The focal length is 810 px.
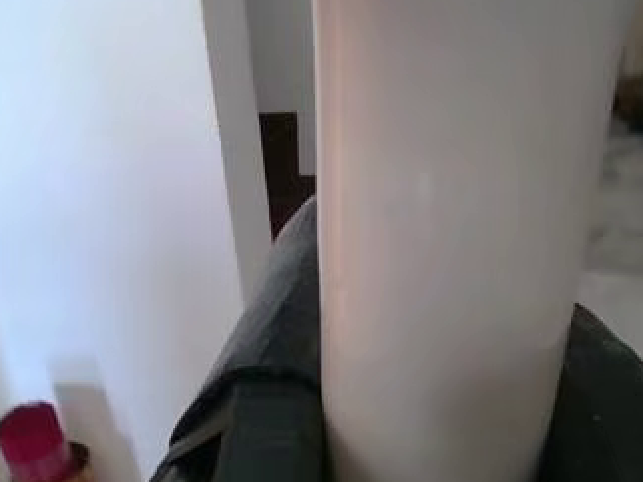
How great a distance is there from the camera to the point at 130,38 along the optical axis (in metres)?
0.929

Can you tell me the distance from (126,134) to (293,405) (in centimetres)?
94.0

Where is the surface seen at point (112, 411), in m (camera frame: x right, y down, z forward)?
(-0.291, 0.239, 1.126)

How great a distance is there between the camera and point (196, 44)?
918 millimetres

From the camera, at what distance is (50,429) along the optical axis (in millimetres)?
1023

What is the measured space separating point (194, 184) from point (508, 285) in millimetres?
937

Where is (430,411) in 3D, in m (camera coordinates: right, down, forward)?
(0.008, 0.013, 0.061)

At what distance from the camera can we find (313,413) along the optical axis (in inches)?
2.68

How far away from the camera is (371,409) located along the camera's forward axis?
0.064 m

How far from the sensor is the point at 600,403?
63 mm

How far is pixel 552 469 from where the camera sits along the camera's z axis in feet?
0.211

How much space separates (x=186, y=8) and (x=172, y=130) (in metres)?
0.140

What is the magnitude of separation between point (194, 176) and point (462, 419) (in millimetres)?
930

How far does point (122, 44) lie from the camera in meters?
0.932
